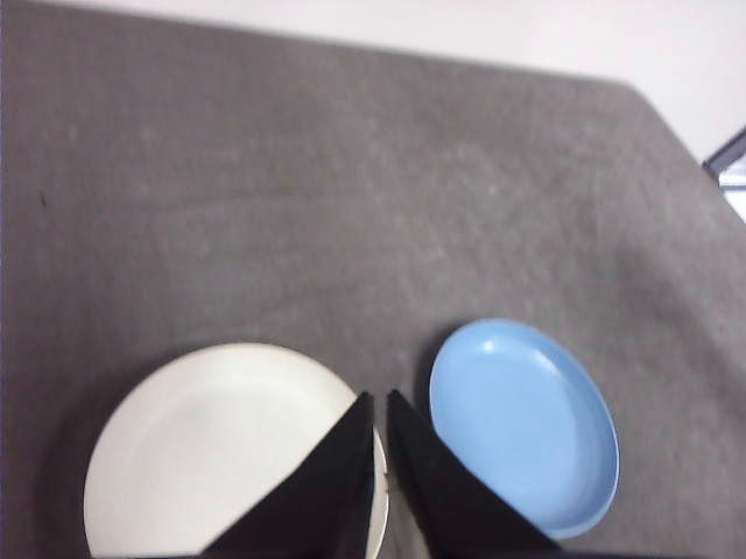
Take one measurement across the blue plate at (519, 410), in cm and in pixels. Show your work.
Actual span ≈ 19.8 cm
Edge pixels: (444, 345), (613, 494)
Span in the image = √((613 - 444)² + (494 - 345)²) = 225 px
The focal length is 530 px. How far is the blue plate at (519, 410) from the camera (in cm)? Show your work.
Depth = focal length × actual span / span in the image = 530 × 19.8 / 225 = 46.6 cm
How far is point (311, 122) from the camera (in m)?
0.630
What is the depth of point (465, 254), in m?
0.611
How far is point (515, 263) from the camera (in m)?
0.638
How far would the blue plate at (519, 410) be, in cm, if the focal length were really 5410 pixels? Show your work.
Depth = focal length × actual span / span in the image = 5410 × 19.8 / 225 = 476.1 cm
